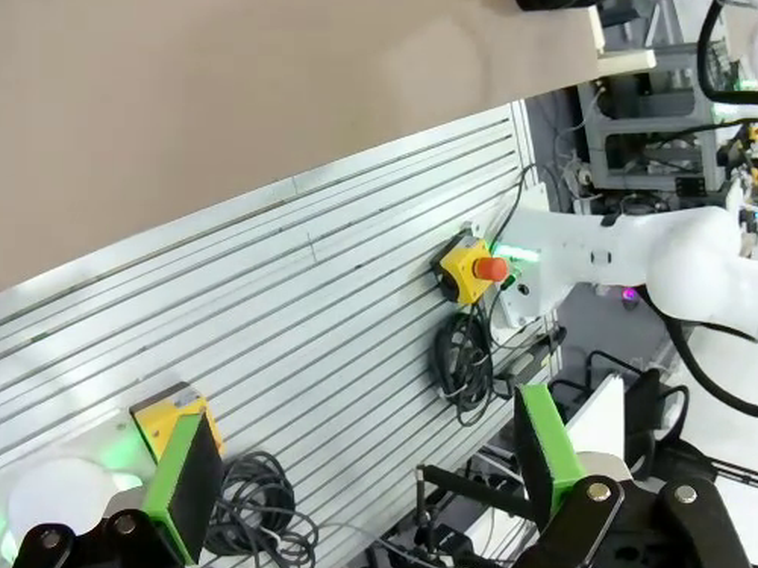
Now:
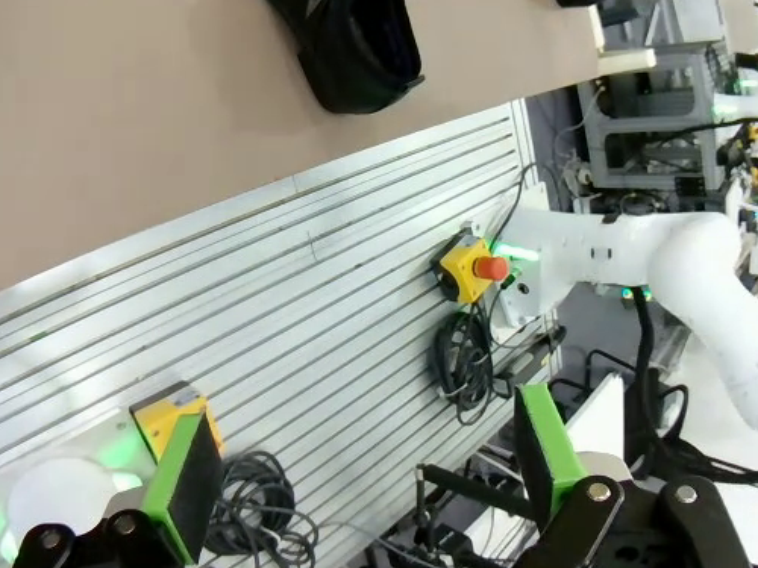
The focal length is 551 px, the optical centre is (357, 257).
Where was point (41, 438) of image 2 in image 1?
[42, 439]
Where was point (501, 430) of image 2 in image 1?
[501, 431]
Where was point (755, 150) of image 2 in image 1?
[756, 151]
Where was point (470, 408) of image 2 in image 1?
[470, 408]
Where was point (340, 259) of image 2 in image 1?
[340, 260]
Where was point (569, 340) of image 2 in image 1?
[569, 340]
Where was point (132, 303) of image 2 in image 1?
[133, 304]
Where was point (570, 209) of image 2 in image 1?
[571, 210]
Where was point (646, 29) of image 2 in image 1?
[646, 30]
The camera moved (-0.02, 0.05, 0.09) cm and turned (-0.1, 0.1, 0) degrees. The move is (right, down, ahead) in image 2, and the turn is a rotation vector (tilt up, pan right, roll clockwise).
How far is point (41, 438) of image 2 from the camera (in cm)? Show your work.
Same point in image 1: (42, 439)
Lens distortion: too large to triangulate
Depth: about 49.2 cm
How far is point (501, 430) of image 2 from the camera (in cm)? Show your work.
Same point in image 1: (501, 431)
Lens distortion: too large to triangulate
Depth: about 99.5 cm
